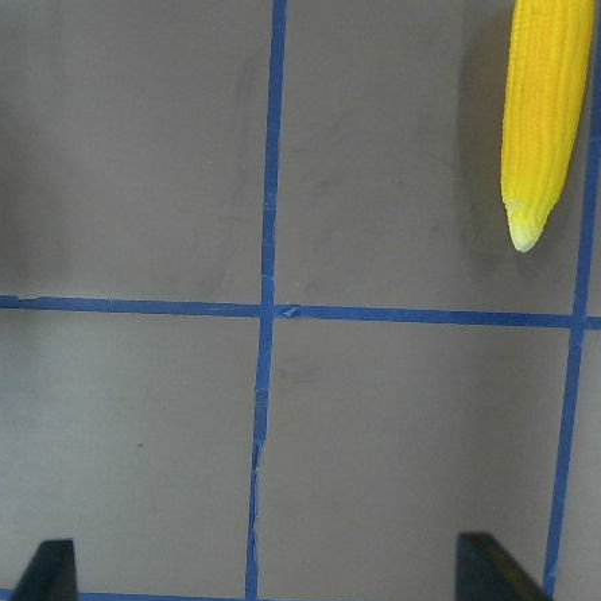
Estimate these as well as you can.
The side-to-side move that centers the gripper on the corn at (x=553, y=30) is 21 centimetres right.
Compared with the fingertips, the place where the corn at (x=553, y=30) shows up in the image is higher.
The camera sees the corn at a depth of 41 centimetres.
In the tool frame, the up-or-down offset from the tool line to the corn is 23 centimetres up.
